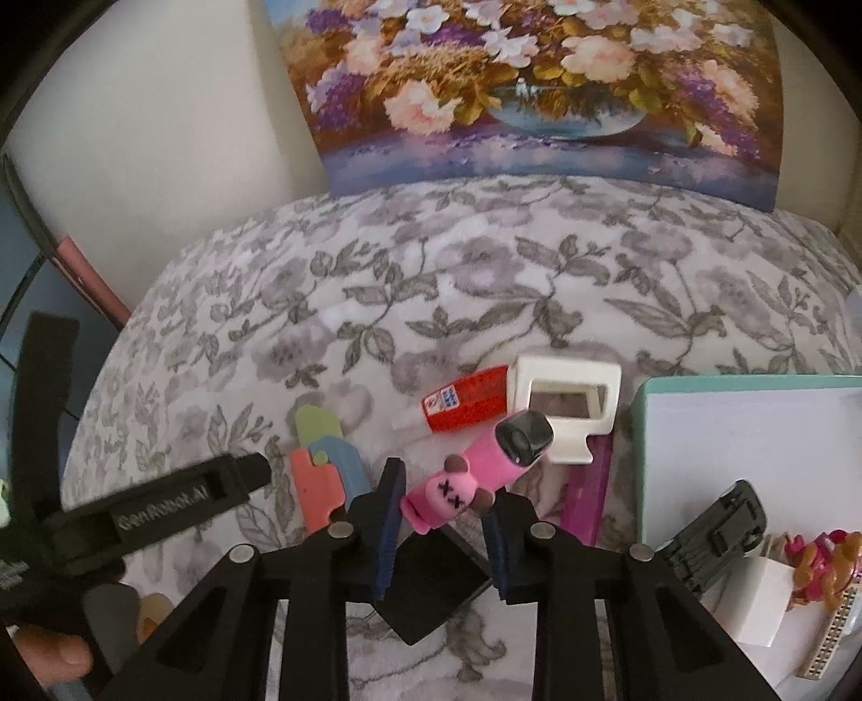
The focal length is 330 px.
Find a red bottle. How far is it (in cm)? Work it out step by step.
Position in the image: (469, 405)
Opposite edges: (447, 385), (461, 428)
Apparent size = √((461 - 447)² + (428 - 385)²) = 45 px
Actual size ≈ 2.4 cm
Distance from the camera = focal length · actual size / apparent size = 330 · 2.4 / 45 = 17.6 cm
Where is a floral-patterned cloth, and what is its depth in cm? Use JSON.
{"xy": [485, 281], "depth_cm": 23.6}
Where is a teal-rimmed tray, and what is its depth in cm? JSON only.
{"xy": [644, 459], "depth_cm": 12.2}
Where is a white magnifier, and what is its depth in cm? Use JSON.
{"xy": [566, 405], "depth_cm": 17.4}
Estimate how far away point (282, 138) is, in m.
0.38
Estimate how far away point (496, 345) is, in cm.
20.5
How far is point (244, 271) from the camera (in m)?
0.36
